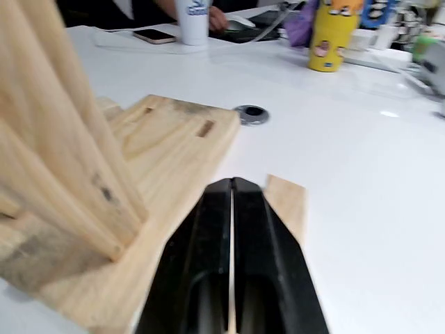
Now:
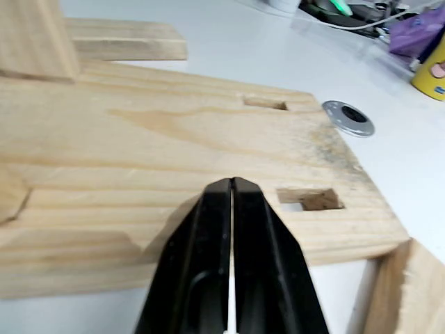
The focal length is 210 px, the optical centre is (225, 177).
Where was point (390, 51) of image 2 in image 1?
[291, 45]
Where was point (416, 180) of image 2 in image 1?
[301, 139]
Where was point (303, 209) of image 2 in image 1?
hidden
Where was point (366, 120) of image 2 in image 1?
[262, 112]
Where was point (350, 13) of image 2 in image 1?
[252, 25]
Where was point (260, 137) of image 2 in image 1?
[178, 150]
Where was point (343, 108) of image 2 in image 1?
[246, 109]
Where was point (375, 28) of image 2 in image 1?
[277, 30]
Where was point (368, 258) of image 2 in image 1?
hidden
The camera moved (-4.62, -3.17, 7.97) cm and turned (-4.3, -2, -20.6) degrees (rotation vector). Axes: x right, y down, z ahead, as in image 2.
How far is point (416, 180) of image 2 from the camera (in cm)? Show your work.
Match in image 1: (301, 139)
Lens distortion: small
Corrected for the turn = (301, 139) rotated by (4.3, 2, 20.6) degrees = (322, 154)
Shift in x = 322 − 416 = -94 px
Pixels from centre = 322 − 225 = 97 px
Depth = (focal length × move right − pixels from centre × move ahead) ÷ shift = (210 × (-4.62) − 97 × 7.97) ÷ (-94) = (-970.2 − 773.09) ÷ (-94) = -1743.29 ÷ (-94) = 18.5 cm
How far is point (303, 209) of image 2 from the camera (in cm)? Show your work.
Match in image 1: hidden, so can't triangulate
Depth by eye ≈ 12.4 cm
